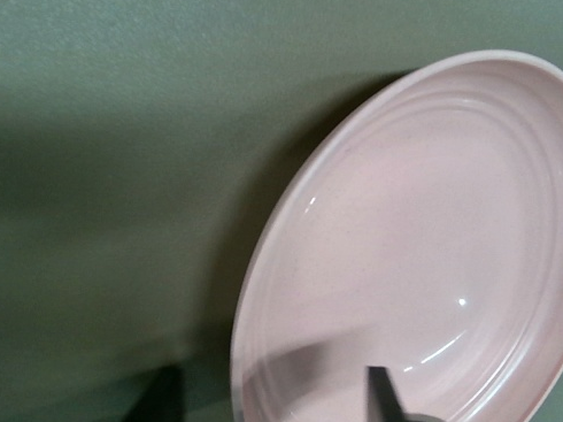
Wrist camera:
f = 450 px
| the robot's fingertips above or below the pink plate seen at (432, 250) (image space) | below |
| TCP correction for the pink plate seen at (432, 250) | 7 cm right; 5 cm up |
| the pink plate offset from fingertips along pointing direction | 3 cm |
